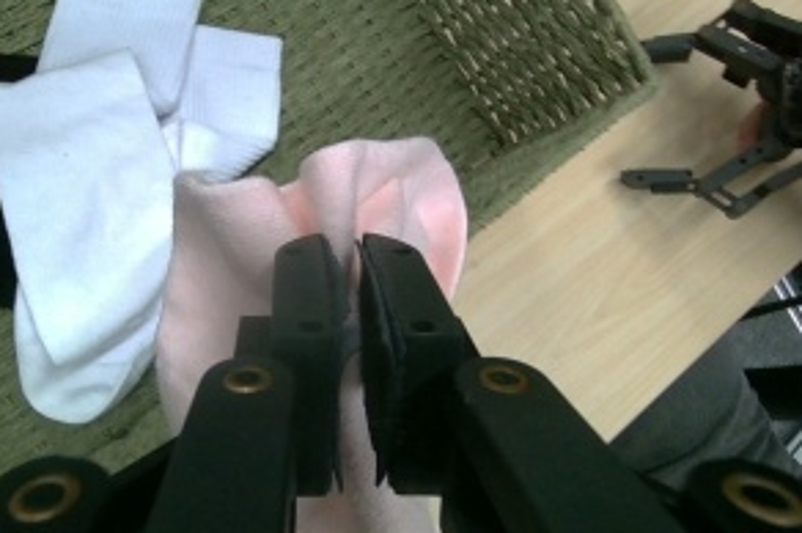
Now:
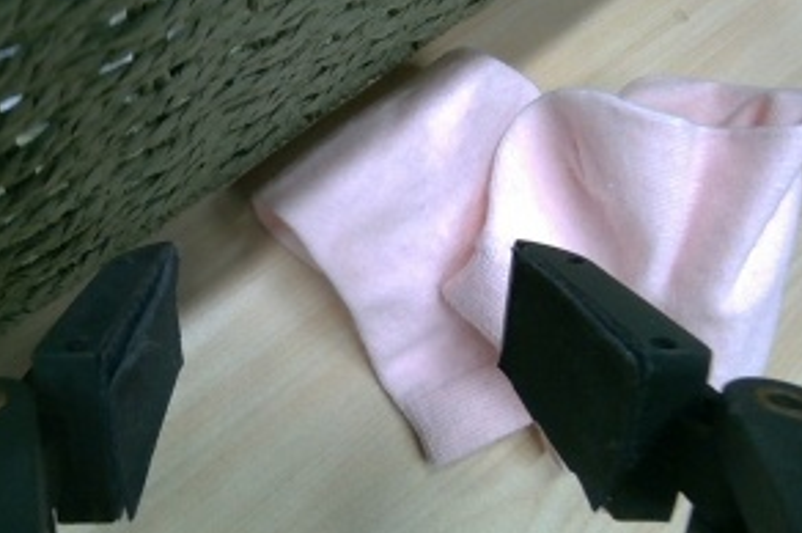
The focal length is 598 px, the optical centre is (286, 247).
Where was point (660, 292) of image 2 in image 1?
hidden
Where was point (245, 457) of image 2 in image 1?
hidden
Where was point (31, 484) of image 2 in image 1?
on the gripper
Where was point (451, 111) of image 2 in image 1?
hidden
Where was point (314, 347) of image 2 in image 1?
hidden
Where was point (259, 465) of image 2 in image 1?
out of view
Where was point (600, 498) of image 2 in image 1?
on the gripper
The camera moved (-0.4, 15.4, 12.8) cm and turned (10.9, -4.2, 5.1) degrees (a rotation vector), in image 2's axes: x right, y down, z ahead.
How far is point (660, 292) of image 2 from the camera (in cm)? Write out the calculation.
Match in image 1: hidden, so can't triangulate
Estimated depth ≈ 14.5 cm
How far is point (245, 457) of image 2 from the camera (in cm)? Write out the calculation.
Match in image 1: hidden, so can't triangulate
Estimated depth ≈ 15.2 cm
